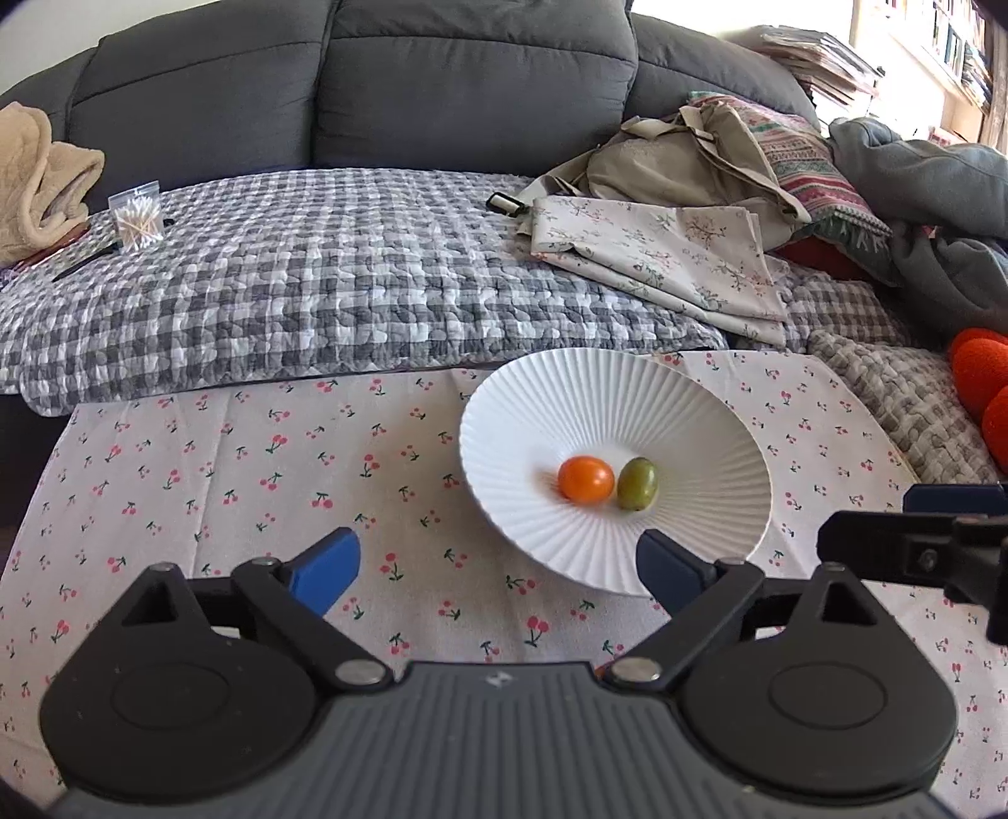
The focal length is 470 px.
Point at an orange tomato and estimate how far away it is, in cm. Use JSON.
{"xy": [586, 479], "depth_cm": 29.4}
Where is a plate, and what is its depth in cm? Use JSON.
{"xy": [547, 407], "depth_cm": 34.7}
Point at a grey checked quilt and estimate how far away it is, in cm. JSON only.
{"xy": [292, 274], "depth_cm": 38.5}
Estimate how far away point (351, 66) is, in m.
0.640
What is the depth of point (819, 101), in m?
0.778
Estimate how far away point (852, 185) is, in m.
0.523
